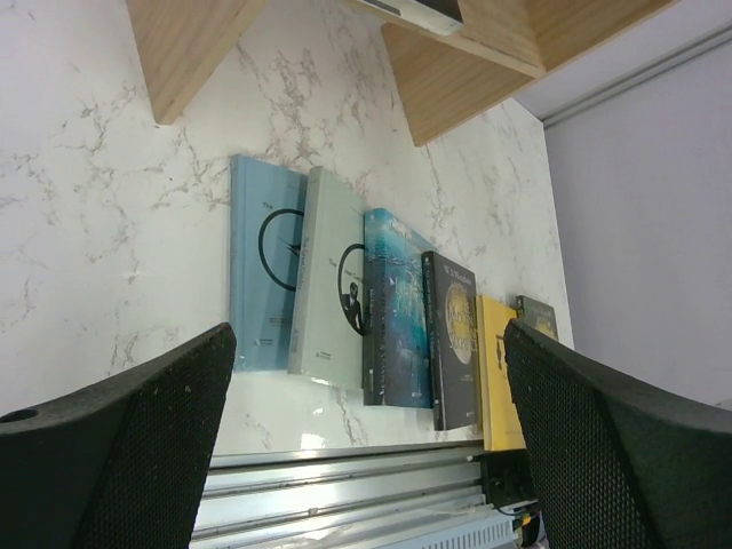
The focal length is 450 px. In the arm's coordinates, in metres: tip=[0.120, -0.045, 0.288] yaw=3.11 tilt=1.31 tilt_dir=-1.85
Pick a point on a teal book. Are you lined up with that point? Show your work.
Teal book: at (268, 193)
Going straight down, the gripper lands at: (124, 388)
Error right in the picture ≈ 0.100 m
Error up in the picture ≈ 0.202 m
Picture right, in the arm's axes = (cos(yaw), sin(yaw)) = (cos(3.11), sin(3.11)) = (-1.000, 0.032)
Picture up, in the arm's axes = (-sin(yaw), cos(yaw)) = (-0.032, -1.000)
Move = error right × picture right + error up × picture up = 0.100 × (-1.000, 0.032) + 0.202 × (-0.032, -1.000) = (-0.106, -0.199) m
Goal = tip + move = (0.120, -0.045) + (-0.106, -0.199) = (0.014, -0.244) m
Distance to move = √((-0.106)² + (-0.199)²) = 0.225 m
Lined up (within 0.02 m)? 0.225 ≥ 0.02, so no
